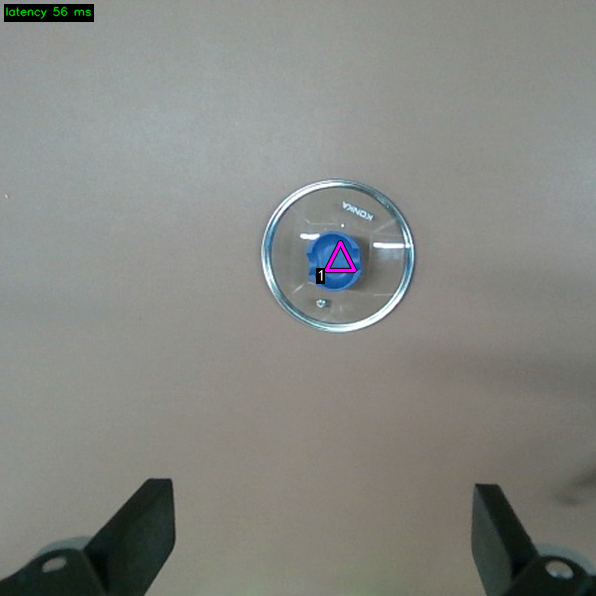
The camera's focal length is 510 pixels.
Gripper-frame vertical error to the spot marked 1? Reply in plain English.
I'd say 9.6 centimeters up.
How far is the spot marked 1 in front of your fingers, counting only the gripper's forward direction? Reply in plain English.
37.1 centimeters ahead.
